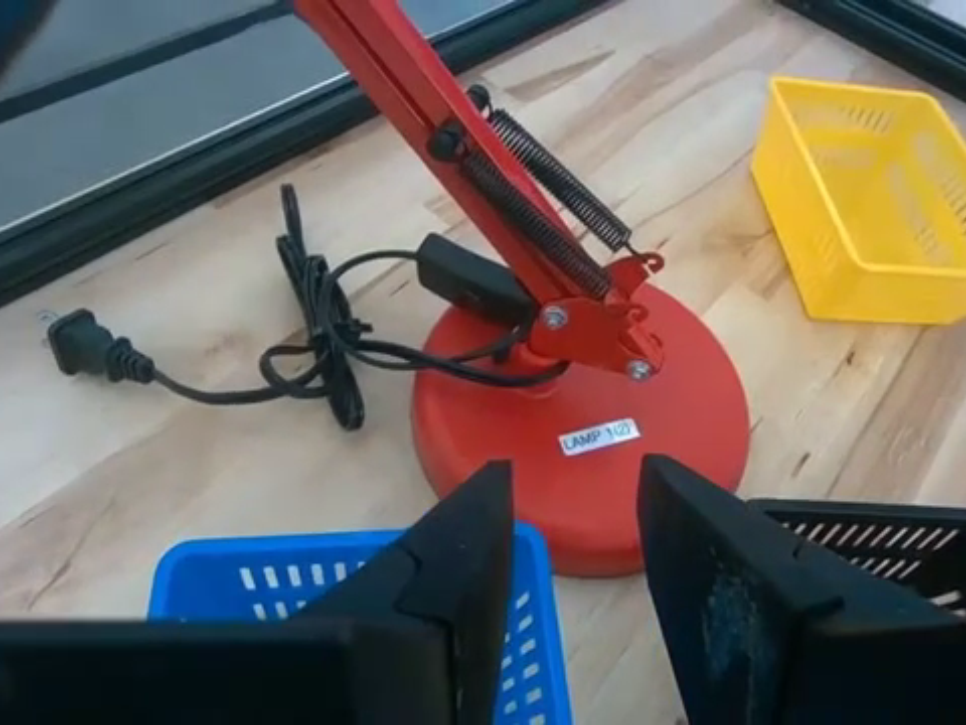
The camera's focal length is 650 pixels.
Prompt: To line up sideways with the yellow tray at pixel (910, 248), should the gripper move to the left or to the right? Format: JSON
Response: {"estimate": "right"}

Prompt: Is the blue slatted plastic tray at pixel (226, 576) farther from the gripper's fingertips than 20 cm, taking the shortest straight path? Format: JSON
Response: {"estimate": false}

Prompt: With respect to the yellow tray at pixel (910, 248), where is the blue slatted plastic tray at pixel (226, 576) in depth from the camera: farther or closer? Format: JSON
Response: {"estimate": "closer"}

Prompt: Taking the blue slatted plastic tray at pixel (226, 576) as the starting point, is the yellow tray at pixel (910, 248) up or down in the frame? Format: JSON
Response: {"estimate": "up"}

